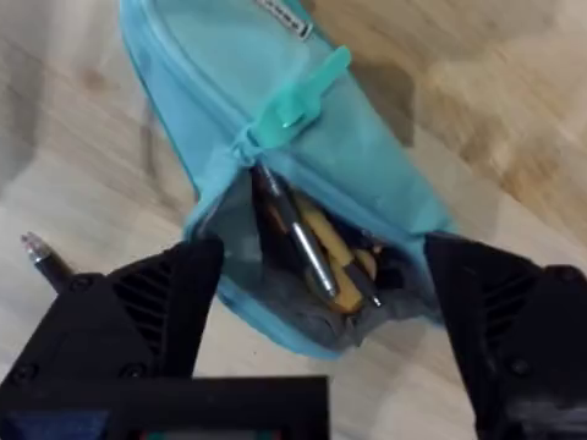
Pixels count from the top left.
* **depth to the part-open zipper located at (290, 104):** 7.4 inches.
* **the surface at (413, 232) camera range:** 8.6 inches.
* **farther from lens, the surface at (220, 92) or the surface at (372, 322):** The surface at (372, 322).
* **the surface at (343, 32) camera depth:** 9.4 inches.
* **the surface at (31, 403) vs the surface at (367, 359) nearer camera:** The surface at (31, 403).
* **distance from camera to the surface at (32, 322):** 12.3 inches.
